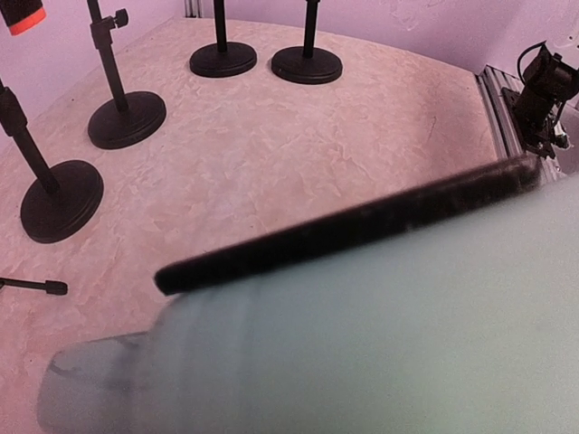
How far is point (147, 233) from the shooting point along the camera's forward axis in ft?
0.920

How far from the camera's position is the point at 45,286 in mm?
220

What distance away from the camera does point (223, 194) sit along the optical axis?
31.1 cm

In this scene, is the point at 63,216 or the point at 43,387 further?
the point at 63,216

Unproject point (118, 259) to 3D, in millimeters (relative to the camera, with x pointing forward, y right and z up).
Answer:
(262, -157, -39)

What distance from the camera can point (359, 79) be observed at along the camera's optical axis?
469 millimetres

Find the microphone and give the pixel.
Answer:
(362,344)

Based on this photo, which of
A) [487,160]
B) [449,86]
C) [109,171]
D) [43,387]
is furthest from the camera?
[449,86]

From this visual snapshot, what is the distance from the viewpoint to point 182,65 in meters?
0.480

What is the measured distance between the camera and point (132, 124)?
0.355 meters

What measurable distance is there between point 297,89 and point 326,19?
344 millimetres

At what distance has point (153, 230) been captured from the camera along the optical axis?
28.3cm

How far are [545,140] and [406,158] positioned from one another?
0.297 meters

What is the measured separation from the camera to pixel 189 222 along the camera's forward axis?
29.0 centimetres

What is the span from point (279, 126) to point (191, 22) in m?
0.463

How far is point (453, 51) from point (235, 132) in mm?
561

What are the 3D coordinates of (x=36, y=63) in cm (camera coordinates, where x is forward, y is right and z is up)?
(35.3, -40.3, 24.4)

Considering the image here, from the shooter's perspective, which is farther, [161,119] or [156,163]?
[161,119]
